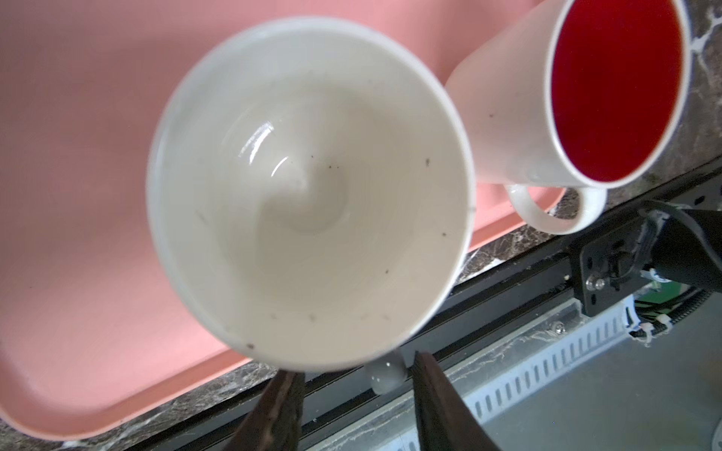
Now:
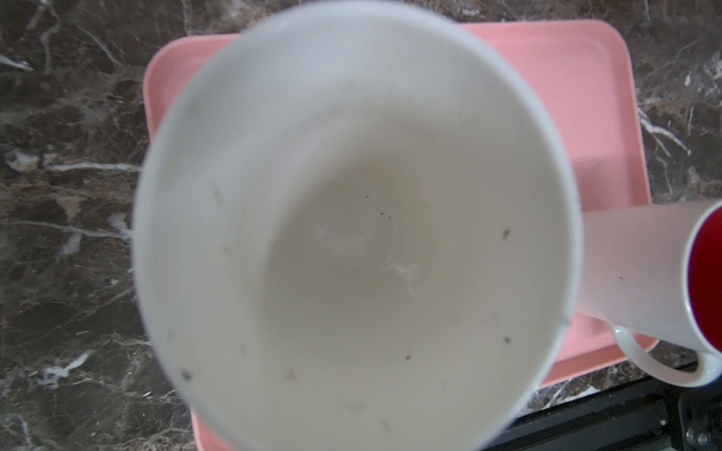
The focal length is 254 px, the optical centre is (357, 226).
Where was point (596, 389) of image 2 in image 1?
[500, 260]
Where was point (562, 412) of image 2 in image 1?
[467, 289]
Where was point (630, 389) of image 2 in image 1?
[536, 253]
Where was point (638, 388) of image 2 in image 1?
[544, 250]
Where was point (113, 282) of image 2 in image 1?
out of view
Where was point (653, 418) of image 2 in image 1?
[558, 276]
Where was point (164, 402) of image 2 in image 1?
out of view
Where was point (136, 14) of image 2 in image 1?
out of view
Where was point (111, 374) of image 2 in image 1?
out of view
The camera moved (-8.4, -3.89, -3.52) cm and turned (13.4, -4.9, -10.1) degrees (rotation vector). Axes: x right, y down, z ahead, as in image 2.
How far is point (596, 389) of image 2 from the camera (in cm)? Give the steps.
Same point in image 1: (500, 260)
Lens distortion: small, but non-square pixels can throw off triangulation
Depth ≈ 22.4 cm
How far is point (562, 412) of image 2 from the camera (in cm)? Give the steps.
Same point in image 1: (467, 289)
Lens distortion: small, but non-square pixels can throw off triangulation
Depth ≈ 21.7 cm
